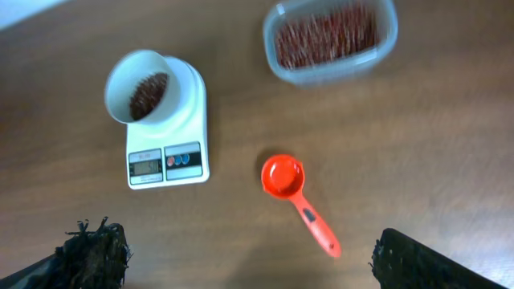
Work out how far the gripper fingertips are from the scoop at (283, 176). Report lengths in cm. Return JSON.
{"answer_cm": 28}
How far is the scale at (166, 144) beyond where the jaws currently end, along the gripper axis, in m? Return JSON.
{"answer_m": 0.32}
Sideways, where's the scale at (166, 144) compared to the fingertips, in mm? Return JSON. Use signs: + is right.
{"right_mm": -149}
